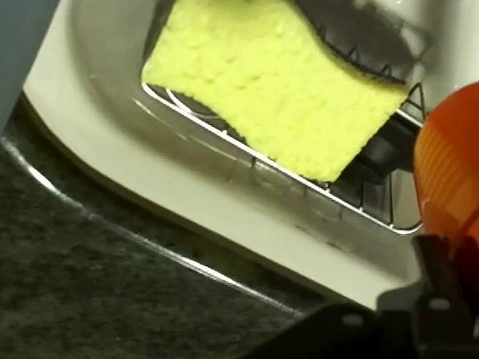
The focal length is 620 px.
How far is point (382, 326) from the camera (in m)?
0.124
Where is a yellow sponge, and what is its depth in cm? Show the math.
Pixel: (242, 56)
Edges: (173, 9), (373, 132)
Size in the image = √((373 − 173)² + (132 − 9)²) = 235 px
Actual size ≈ 11.2 cm
Depth = focal length × actual size ÷ size in the image = 620 × 11.2 ÷ 235 = 29.5 cm
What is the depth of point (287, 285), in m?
0.333
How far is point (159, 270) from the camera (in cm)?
31.2
